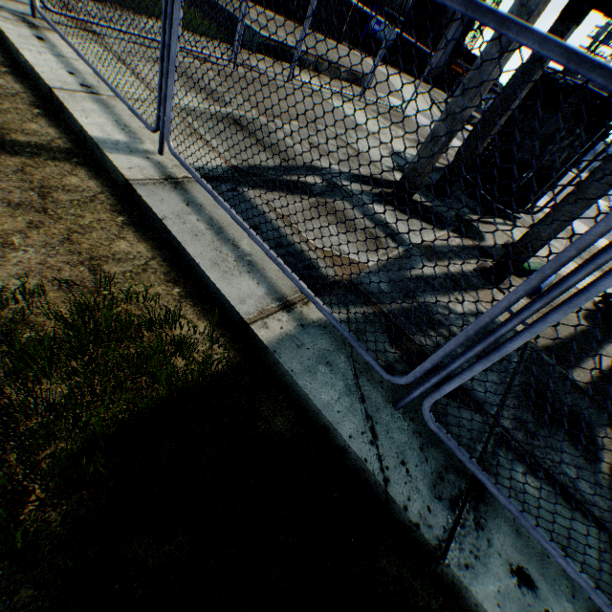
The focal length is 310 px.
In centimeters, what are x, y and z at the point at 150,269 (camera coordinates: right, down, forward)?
(-135, -32, 267)

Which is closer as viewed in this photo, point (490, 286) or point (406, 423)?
point (406, 423)

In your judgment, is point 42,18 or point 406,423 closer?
point 406,423

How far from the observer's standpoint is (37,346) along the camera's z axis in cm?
176

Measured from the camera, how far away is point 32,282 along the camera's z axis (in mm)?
2174

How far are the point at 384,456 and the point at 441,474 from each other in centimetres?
48

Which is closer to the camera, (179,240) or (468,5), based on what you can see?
(468,5)

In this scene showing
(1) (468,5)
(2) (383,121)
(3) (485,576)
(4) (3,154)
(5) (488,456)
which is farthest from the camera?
(2) (383,121)

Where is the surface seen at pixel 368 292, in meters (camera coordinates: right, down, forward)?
(0.70, -0.16, 3.44)

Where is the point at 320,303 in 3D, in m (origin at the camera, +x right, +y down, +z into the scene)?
(0.13, -0.02, 2.69)

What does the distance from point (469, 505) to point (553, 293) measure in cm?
162

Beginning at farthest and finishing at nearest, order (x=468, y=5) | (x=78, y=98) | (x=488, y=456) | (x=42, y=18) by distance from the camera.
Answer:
(x=42, y=18)
(x=78, y=98)
(x=488, y=456)
(x=468, y=5)

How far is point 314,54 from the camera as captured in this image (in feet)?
36.3

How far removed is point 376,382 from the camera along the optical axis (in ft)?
8.54

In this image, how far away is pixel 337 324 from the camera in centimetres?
262

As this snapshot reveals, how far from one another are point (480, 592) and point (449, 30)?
35521mm

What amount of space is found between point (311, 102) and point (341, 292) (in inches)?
286

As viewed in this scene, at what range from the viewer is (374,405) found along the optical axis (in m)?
2.43

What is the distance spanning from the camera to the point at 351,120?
8766mm

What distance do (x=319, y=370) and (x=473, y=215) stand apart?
264 inches

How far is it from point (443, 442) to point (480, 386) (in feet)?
3.21

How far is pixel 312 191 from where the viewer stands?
15.0ft

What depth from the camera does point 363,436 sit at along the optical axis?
2.21m
